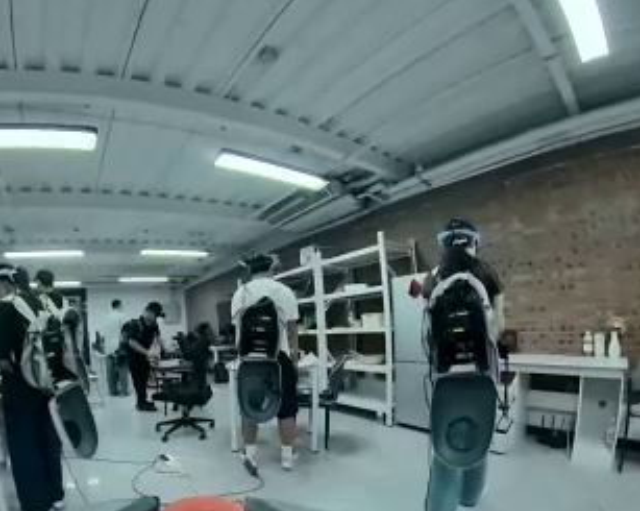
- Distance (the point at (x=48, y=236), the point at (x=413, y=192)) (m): 5.45
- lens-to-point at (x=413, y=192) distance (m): 4.00
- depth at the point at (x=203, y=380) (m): 2.84
